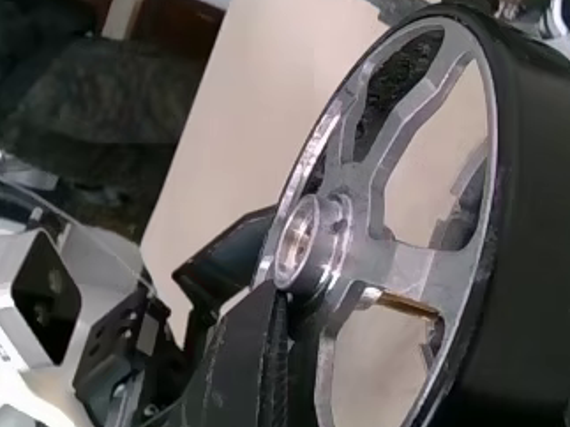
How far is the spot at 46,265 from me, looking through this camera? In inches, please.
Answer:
Roughly 9.2 inches.
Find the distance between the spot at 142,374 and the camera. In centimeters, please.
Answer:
I'd estimate 23.0 centimeters.
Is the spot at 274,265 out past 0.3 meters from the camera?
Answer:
No.
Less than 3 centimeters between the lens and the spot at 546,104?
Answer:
No.
